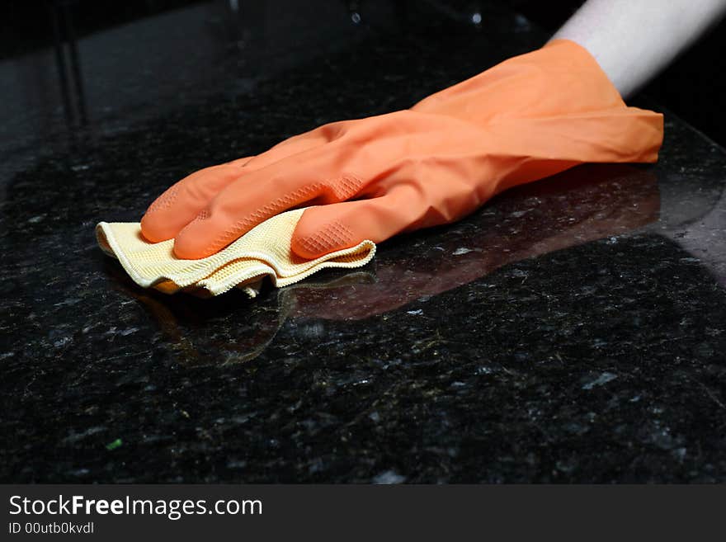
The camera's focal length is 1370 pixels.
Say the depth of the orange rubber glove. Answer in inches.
29.0in.
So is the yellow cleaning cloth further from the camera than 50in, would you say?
Nope.
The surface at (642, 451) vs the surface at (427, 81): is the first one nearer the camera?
Yep.
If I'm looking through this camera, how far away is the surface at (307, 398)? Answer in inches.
23.9in.
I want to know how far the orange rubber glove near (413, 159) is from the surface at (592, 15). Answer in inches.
7.5in.
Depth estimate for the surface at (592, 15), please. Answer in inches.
33.5in.
